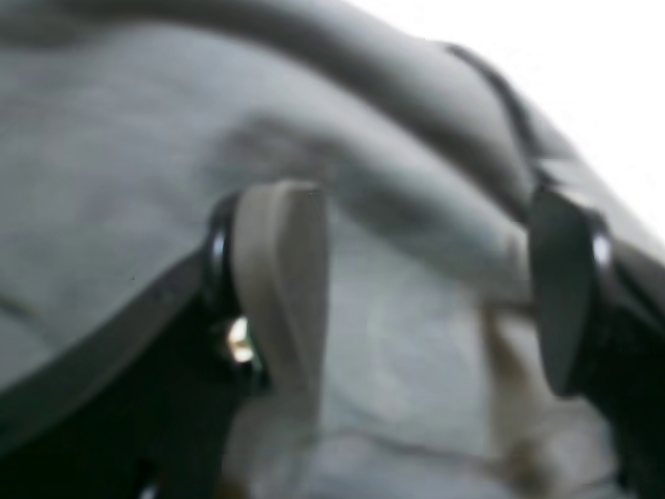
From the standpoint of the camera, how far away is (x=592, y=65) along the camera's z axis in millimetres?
138

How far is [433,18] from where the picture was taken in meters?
0.133

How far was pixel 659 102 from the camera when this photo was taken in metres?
0.140

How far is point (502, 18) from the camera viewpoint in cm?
13.5

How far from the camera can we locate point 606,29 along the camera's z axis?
0.451 feet
